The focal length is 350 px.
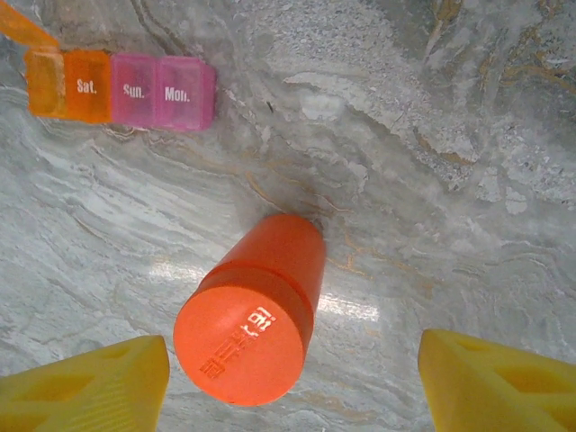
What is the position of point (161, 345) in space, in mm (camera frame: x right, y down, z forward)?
(-33, 33, 91)

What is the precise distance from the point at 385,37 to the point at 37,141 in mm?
241

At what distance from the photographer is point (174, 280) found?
9.91 inches

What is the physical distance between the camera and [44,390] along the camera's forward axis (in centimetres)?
6.9

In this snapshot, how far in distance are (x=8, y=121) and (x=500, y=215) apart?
0.33 m

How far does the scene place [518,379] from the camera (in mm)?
71

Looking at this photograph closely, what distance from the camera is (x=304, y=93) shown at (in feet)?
0.68

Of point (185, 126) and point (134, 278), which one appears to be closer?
point (185, 126)

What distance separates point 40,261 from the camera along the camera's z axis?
0.27 m

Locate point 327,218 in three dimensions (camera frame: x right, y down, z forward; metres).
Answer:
(0.024, 0.001, 0.223)

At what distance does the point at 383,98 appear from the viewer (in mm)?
201

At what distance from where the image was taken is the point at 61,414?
2.25 inches

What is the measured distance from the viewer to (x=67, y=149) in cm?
24.2

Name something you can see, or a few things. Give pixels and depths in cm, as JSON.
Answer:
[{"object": "containers", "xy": [122, 85], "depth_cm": 20.1}, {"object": "end orange lid", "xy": [18, 27], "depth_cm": 18.3}, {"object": "upright orange pill bottle", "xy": [252, 310], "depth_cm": 12.3}]

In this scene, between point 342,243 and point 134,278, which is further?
point 134,278

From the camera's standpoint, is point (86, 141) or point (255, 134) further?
point (86, 141)

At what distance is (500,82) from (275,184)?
0.454 ft

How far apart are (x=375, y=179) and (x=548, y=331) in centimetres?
14.4
